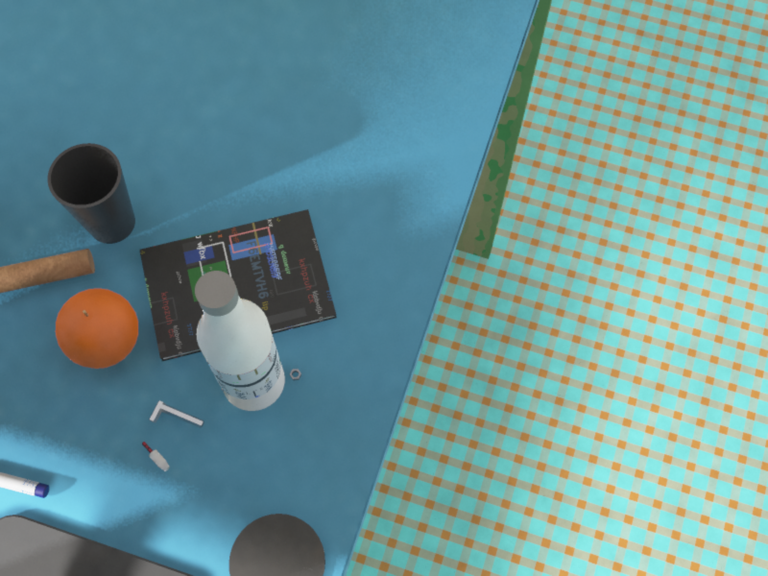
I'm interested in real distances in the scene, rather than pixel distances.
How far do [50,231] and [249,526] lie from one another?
0.366 meters

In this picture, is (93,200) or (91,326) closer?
(91,326)

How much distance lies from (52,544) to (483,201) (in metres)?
1.039

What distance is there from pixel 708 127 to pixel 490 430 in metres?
0.796

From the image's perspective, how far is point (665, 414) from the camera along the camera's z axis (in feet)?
5.959

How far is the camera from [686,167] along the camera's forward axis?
201.0 cm

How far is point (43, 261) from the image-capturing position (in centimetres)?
96.8

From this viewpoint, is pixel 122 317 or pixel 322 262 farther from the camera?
pixel 322 262

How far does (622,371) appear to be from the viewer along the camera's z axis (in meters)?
1.847

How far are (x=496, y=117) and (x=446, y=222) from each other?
137 millimetres

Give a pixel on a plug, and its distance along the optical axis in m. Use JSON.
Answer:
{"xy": [156, 458], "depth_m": 0.911}

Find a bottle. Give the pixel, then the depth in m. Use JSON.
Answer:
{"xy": [237, 344], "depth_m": 0.790}

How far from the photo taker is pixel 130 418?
93.4cm

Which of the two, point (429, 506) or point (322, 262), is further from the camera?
point (429, 506)

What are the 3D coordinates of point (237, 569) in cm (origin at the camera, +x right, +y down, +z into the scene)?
(-13.0, 24.9, 87.8)

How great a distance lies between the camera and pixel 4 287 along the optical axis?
0.964m

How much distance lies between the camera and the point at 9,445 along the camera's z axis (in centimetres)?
92.4

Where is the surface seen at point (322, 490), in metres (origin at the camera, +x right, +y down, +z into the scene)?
(-0.057, 0.185, 0.908)

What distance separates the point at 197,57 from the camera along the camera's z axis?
3.567 feet
